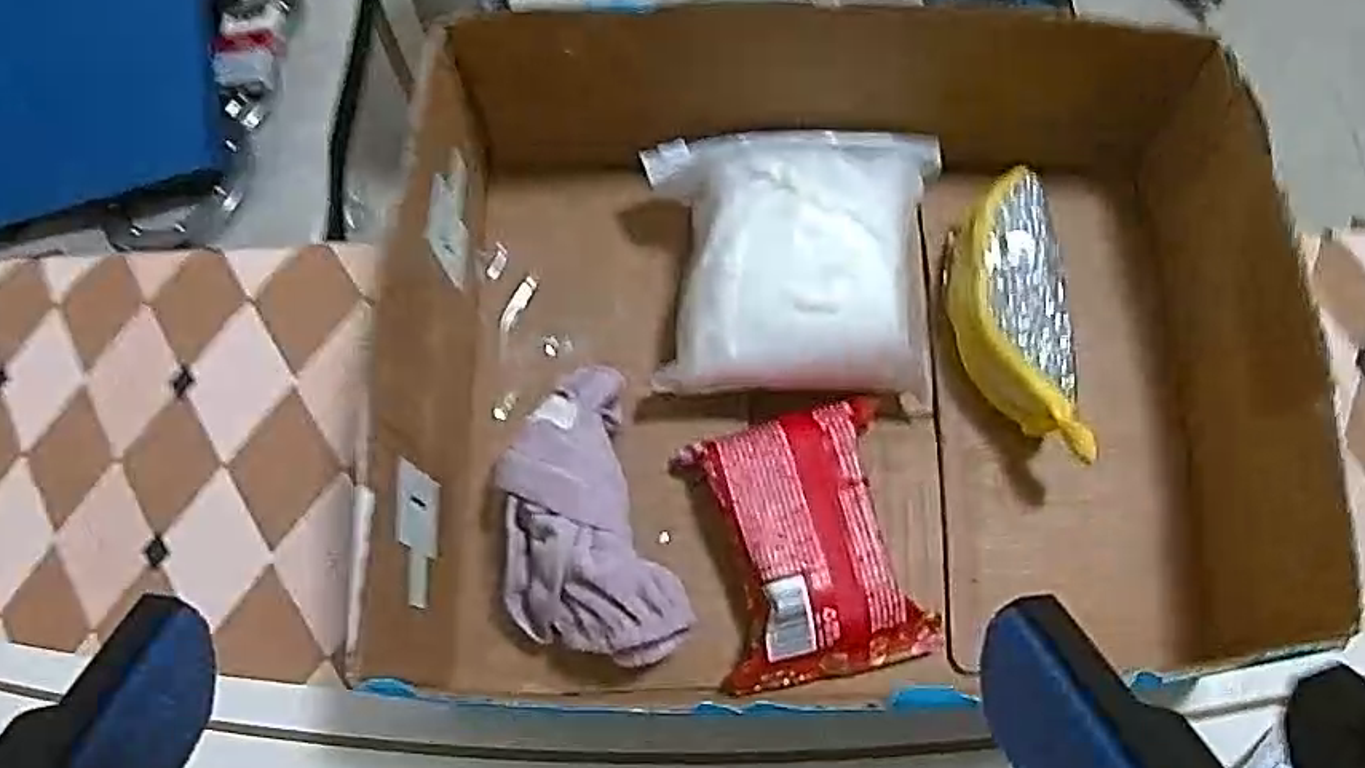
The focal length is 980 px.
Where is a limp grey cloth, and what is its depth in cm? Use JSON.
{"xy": [578, 586], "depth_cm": 33.8}
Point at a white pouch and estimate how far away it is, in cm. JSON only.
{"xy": [800, 291], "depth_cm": 36.8}
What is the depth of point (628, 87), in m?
0.40
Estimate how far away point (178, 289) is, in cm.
46.4
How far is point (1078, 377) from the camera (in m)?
0.40
